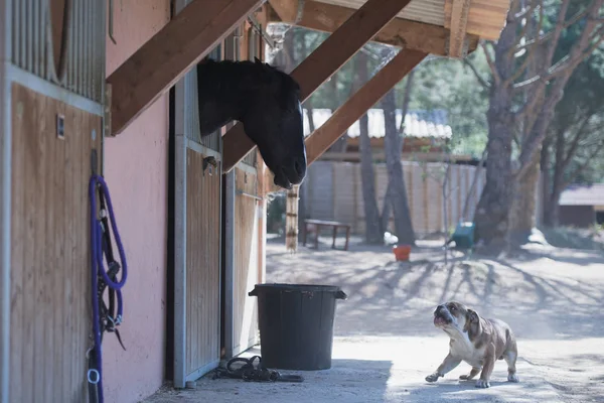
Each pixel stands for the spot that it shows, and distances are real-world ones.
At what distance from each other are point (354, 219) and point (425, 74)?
1037 cm

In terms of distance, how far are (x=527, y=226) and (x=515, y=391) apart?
34.7 metres

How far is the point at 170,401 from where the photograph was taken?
11.8 metres

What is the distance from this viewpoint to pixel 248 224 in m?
18.7

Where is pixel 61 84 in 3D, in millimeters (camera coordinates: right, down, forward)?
(-1042, -509, 8125)

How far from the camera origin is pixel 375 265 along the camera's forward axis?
121 feet

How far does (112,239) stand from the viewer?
10.3 metres

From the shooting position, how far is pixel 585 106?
202ft

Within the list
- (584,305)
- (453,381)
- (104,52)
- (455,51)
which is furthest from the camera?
(584,305)

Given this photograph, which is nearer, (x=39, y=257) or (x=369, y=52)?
(x=39, y=257)

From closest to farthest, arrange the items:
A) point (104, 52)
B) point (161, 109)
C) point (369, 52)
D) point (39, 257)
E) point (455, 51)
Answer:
point (39, 257) → point (104, 52) → point (161, 109) → point (455, 51) → point (369, 52)

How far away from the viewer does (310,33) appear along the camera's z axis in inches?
2338

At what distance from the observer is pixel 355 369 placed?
16156mm

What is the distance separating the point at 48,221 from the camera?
7758 millimetres

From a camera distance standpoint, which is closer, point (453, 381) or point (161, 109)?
point (161, 109)

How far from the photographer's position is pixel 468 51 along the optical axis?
67.6 ft

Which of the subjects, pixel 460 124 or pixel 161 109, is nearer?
pixel 161 109

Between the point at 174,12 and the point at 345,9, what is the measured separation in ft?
23.3

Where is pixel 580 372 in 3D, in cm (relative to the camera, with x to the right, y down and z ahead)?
(269, 165, 1812)

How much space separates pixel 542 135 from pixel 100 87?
106 feet

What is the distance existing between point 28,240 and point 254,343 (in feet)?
40.7

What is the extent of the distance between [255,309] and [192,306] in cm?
625

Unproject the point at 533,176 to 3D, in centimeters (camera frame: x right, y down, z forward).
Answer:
(598, -64, 4847)
